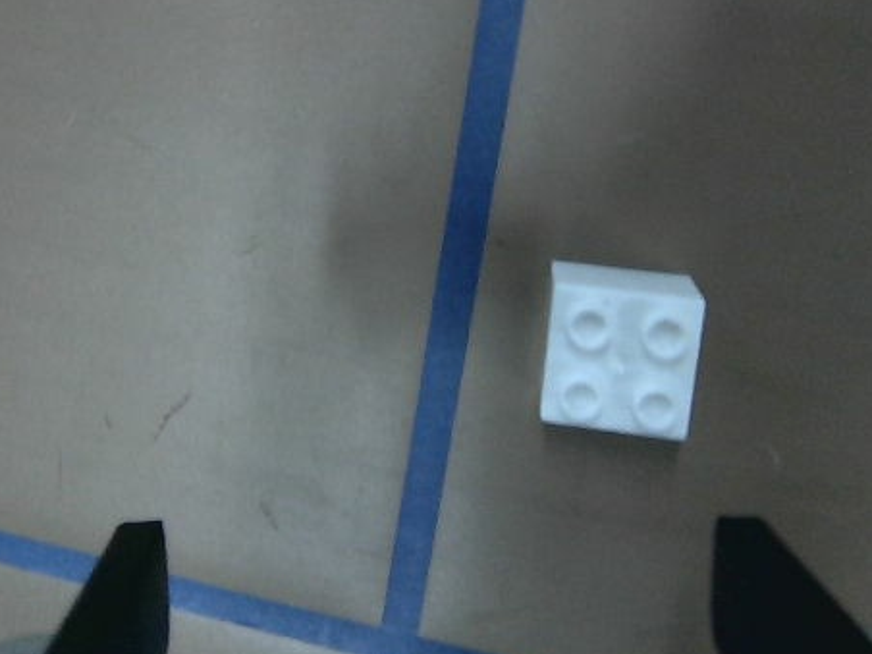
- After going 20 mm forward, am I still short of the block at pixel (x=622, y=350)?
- Yes.
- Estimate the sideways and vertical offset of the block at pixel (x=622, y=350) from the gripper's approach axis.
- Right: 1.6 in; up: 0.9 in.
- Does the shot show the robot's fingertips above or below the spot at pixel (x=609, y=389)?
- Below.
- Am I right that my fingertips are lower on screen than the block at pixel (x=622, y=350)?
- Yes.
